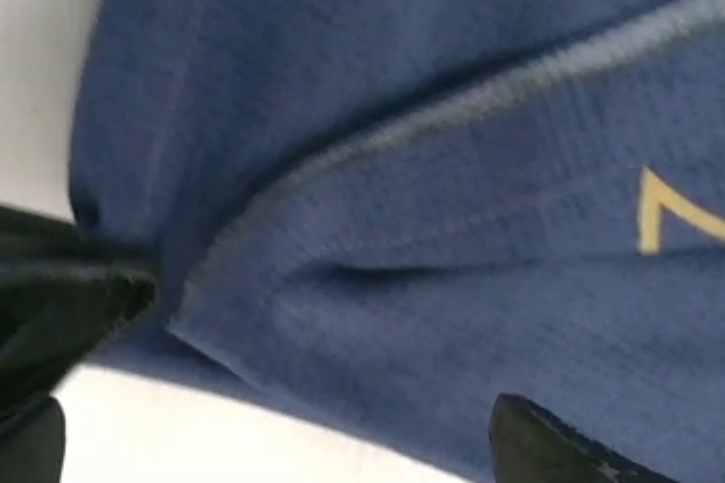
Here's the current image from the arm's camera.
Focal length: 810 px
If the hand keeps moving straight where it points, how far until the fingertips are level with the cloth at column 521, row 109?
2.5 inches.
Would lining up on the cloth at column 521, row 109 mean heading right? (yes/no)
Yes.
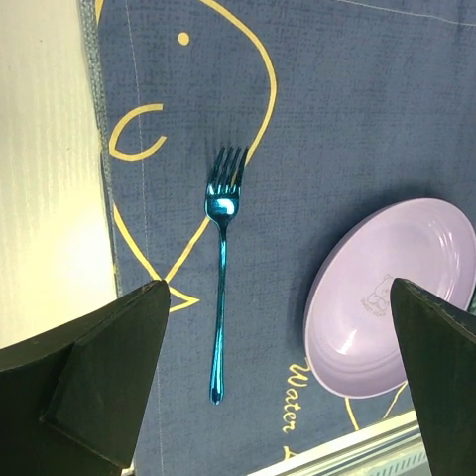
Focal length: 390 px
If the hand keeps moving straight where it points, how far until the fingertips are level with the plate at column 360, row 322?
3.7 inches.
Would lining up on the cloth at column 370, row 109 mean heading right? (yes/no)
Yes.
